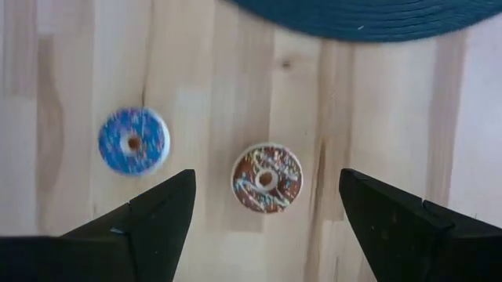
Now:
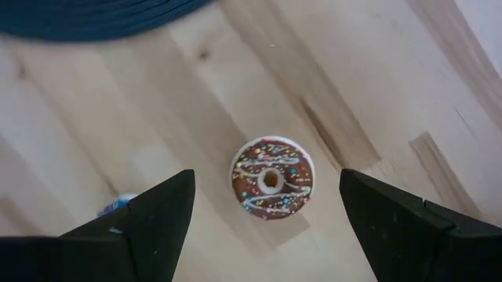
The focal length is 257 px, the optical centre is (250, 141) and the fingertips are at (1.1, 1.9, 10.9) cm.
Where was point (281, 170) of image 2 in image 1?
[280, 177]
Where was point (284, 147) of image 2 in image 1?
[294, 164]
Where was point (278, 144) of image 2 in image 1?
[291, 159]
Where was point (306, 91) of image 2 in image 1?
[331, 138]
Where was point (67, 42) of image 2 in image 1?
out of view
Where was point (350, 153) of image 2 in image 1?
[327, 201]
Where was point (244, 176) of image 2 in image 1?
[253, 163]
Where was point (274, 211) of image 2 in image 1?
[254, 202]
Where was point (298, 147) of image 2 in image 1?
[301, 170]
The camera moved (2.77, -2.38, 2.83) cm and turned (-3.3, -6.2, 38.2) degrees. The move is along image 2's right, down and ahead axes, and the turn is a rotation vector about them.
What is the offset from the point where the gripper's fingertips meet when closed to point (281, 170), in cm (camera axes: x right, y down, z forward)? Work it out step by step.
Match in image 1: (280, 177)
Lens distortion: small
Corrected for the turn = (280, 177) rotated by (3.3, 6.2, -38.2) degrees = (318, 128)
Parallax in y = 128 - 170 = -42 px
Pixels from centre = 128 - 141 = -13 px
Depth = (focal length * move down - pixels from centre * move ahead) / parallax = (257 * (-2.38) - (-13) * 2.83) / (-42) = (-611.66 - (-36.79)) / (-42) = -574.87 / (-42) = 13.7 cm
Right of the camera = (x - centre x) * depth / focal length = (281 - 250) * 13.7 / 257 = 1.7 cm
Down from the camera = (y - centre y) * depth / focal length = (170 - 141) * 13.7 / 257 = 1.5 cm
Offset = (right, down, depth) - fingertips = (1.7, 1.5, 13.7) - (1.1, 1.9, 10.9) = (0.6, -0.4, 2.8) cm
Between the fingers? no
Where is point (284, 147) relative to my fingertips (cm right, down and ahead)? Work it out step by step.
Match in image 1: (294, 164)
Lens distortion: small
Corrected for the turn = (294, 164) rotated by (3.3, 6.2, -38.2) degrees = (321, 109)
Parallax in y = 109 - 147 = -38 px
Pixels from centre = 109 - 141 = -32 px
Depth = (focal length * move down - pixels from centre * move ahead) / parallax = (257 * (-2.38) - (-32) * 2.83) / (-38) = (-611.66 - (-90.56)) / (-38) = -521.1 / (-38) = 13.7 cm
Right of the camera = (x - centre x) * depth / focal length = (284 - 250) * 13.7 / 257 = 1.8 cm
Down from the camera = (y - centre y) * depth / focal length = (147 - 141) * 13.7 / 257 = 0.3 cm
Offset = (right, down, depth) - fingertips = (1.8, 0.3, 13.7) - (1.1, 1.9, 10.9) = (0.7, -1.6, 2.8) cm
Between the fingers? no
